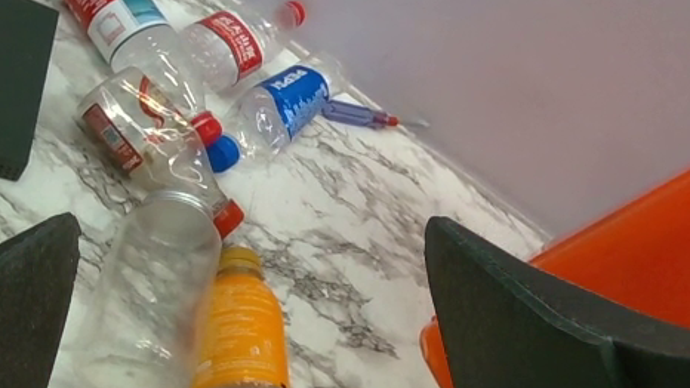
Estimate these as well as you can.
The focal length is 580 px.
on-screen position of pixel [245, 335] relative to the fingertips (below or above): Below.
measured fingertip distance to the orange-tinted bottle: 230 millimeters.
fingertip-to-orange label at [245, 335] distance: 239 millimeters.
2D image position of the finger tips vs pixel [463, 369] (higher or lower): Higher.
